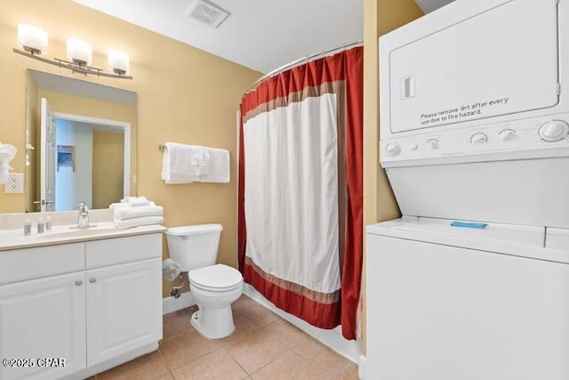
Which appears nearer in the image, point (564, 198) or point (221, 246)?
point (564, 198)

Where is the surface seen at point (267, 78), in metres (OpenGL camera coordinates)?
(-0.15, 0.94, -2.04)

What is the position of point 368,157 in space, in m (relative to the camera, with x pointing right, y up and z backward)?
(0.43, 0.17, -1.23)

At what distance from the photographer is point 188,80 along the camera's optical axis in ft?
7.41

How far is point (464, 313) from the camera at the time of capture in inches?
29.9

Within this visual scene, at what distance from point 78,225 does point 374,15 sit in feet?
7.32

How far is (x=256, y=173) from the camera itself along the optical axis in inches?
86.9

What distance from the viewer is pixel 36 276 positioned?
4.03 feet

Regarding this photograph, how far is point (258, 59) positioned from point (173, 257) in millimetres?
2062

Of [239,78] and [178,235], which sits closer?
[178,235]

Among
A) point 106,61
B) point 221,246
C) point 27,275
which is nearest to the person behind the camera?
point 27,275

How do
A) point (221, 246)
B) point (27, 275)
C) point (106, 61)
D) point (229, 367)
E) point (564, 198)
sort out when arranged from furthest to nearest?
1. point (221, 246)
2. point (106, 61)
3. point (229, 367)
4. point (27, 275)
5. point (564, 198)

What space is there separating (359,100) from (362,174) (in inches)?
17.4

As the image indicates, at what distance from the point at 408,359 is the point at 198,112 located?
7.69 feet

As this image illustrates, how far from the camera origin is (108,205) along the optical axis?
1.88m

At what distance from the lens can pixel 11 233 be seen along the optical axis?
1437 mm

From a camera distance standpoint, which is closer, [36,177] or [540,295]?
[540,295]

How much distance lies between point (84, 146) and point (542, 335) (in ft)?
8.53

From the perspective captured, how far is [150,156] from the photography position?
2.06 m

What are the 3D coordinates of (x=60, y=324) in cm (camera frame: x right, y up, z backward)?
(-118, -70, -127)

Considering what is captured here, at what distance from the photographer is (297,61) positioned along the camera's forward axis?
1.75 m

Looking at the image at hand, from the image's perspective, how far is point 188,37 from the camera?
7.04ft

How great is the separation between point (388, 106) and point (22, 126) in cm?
222
